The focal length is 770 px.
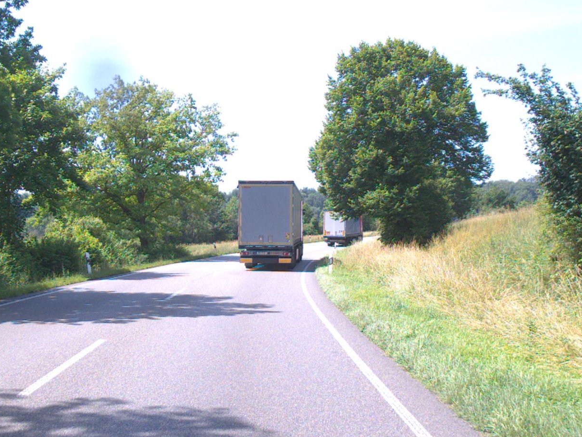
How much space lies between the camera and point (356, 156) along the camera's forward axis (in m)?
44.2

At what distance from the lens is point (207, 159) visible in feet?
172

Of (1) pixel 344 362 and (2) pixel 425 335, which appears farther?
(2) pixel 425 335

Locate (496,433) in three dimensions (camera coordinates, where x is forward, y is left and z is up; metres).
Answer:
(6.20, -1.62, -1.63)

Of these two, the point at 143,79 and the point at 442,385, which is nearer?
the point at 442,385

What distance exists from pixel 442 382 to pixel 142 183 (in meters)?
40.9

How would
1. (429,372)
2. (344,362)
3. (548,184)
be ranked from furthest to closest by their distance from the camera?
(548,184) → (344,362) → (429,372)

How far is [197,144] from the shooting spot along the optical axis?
5068cm

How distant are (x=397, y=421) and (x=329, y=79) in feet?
131

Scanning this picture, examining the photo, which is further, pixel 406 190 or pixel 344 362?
pixel 406 190

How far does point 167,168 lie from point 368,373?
4339cm

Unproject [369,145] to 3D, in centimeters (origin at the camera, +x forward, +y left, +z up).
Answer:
(4413, -439, 389)

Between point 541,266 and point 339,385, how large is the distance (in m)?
11.0

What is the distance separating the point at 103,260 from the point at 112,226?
9.55 metres

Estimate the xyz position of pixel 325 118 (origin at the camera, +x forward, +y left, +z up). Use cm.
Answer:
(4551, -200, 557)

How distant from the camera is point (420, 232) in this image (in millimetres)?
43478

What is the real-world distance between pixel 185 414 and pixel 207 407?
379 mm

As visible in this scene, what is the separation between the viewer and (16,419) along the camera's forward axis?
6.36m

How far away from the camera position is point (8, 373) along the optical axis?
28.2 ft

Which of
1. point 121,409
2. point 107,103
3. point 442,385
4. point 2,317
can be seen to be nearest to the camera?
point 121,409

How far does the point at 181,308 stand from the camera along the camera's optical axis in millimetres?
16887

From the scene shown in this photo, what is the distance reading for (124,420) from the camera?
642cm

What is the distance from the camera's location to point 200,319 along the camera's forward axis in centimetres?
1471
